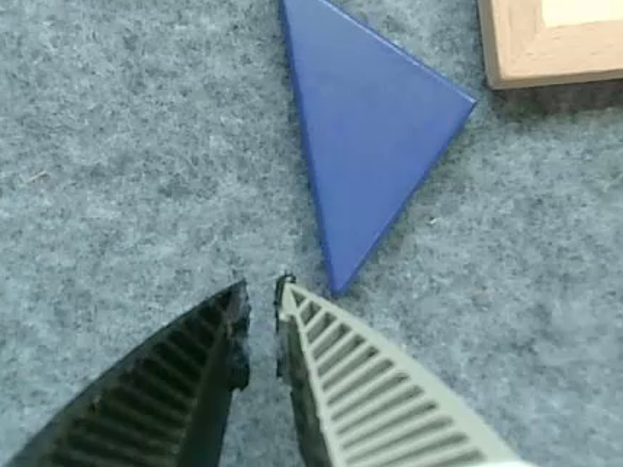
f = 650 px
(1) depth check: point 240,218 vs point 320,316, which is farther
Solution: point 240,218
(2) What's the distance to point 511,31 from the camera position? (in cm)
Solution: 12.6 cm
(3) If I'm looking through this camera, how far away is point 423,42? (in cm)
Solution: 13.5 cm
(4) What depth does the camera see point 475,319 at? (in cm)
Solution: 13.4 cm
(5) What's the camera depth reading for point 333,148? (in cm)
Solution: 12.6 cm
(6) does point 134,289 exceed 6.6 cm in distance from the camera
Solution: yes
